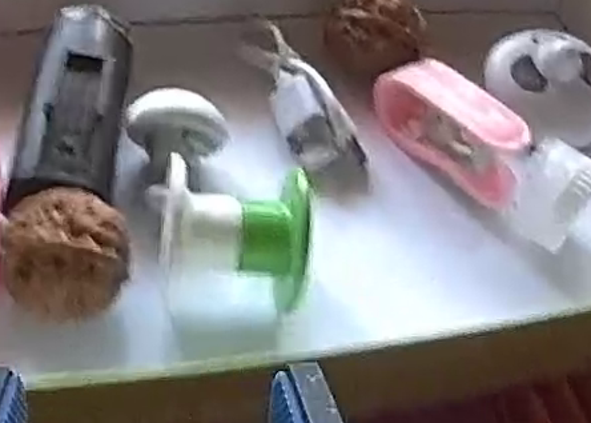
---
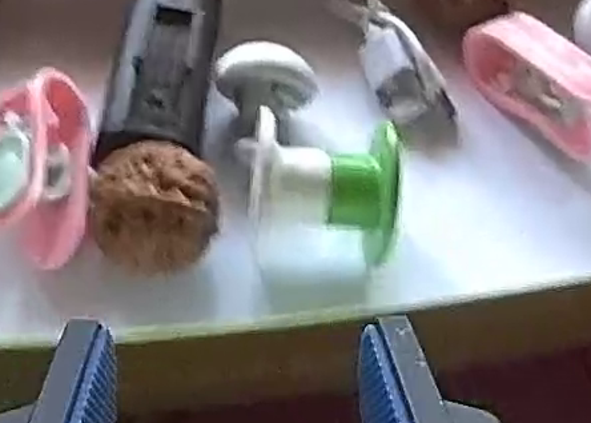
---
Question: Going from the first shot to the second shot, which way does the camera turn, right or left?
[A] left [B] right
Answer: [A] left

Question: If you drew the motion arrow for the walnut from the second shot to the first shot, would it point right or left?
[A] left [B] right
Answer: [A] left

